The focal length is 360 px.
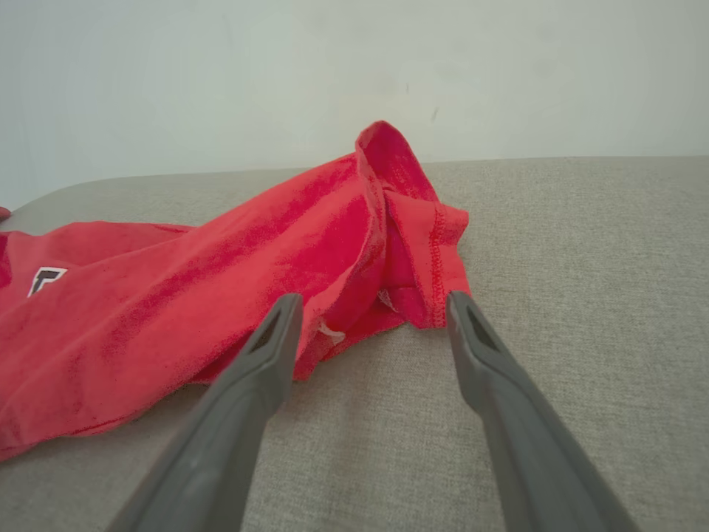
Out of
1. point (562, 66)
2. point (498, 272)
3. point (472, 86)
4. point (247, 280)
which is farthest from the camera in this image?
point (472, 86)

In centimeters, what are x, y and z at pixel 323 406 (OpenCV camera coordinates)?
(-1.3, 6.2, 15.6)

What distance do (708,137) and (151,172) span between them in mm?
862

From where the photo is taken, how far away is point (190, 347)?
6.16 inches

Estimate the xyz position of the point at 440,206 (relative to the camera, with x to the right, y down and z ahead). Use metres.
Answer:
(0.045, -0.031, 0.185)

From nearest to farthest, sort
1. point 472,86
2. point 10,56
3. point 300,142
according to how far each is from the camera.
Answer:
point 472,86 < point 300,142 < point 10,56

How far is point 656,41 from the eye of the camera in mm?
358

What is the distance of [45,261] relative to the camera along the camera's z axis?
231 millimetres

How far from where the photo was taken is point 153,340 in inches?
6.47

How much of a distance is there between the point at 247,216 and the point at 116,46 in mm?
596

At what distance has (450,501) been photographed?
0.384ft

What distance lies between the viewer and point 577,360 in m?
0.143

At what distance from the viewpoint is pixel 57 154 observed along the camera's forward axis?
0.792 m

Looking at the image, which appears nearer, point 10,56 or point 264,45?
point 264,45

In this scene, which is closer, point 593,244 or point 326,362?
point 326,362

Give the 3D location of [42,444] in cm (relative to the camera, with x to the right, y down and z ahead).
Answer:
(-15.6, 8.9, 18.1)

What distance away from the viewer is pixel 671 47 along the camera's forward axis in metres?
0.355

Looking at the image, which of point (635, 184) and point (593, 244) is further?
point (635, 184)

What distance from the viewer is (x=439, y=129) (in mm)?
494

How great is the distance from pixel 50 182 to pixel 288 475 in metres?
1.000

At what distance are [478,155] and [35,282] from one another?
1.563ft

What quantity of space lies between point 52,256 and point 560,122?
20.14 inches

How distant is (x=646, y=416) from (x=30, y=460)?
276 mm
